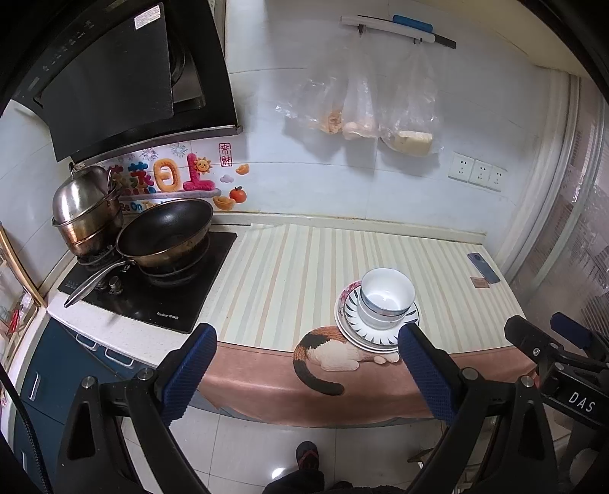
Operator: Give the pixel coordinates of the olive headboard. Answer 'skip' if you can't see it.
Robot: skip
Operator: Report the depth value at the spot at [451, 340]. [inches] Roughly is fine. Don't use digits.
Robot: nineteen inches
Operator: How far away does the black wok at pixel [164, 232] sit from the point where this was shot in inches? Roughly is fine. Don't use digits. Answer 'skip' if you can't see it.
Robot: twenty-five inches
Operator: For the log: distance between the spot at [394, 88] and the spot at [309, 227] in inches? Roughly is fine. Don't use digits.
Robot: twenty-one inches
